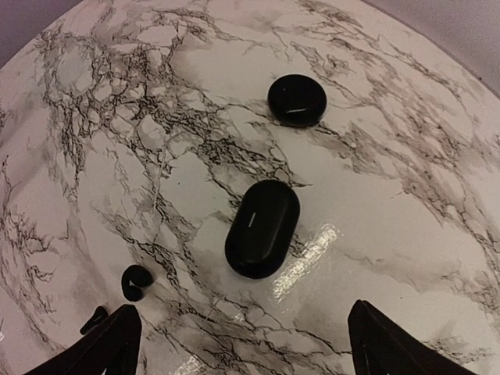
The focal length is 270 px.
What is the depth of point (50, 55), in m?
0.295
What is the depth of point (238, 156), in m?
0.209
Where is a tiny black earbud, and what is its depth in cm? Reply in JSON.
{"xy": [136, 277], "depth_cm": 16.8}
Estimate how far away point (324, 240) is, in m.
0.181
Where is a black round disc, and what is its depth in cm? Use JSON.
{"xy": [295, 97], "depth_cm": 20.6}
